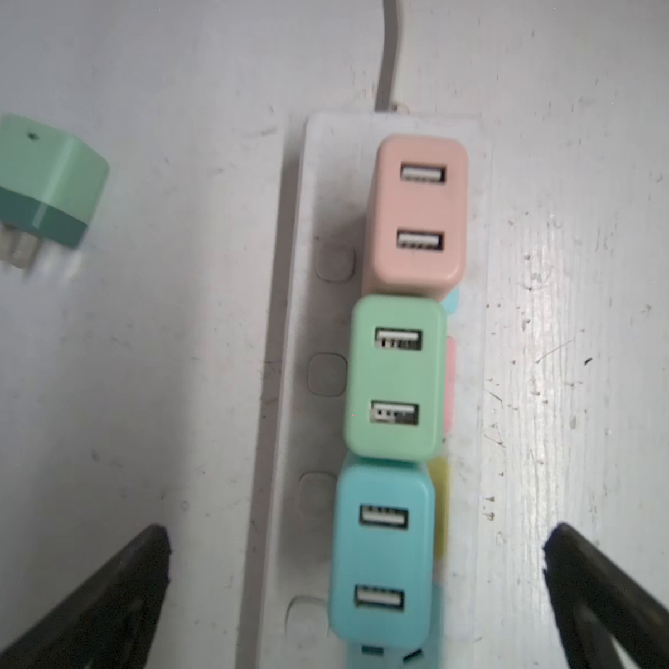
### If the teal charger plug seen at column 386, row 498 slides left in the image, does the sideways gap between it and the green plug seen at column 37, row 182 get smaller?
yes

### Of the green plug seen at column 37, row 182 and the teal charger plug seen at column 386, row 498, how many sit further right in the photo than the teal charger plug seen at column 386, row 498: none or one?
none

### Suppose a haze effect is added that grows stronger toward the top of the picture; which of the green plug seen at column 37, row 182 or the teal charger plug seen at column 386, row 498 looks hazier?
the green plug

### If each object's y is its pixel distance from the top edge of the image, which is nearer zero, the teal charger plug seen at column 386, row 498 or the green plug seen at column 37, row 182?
the green plug

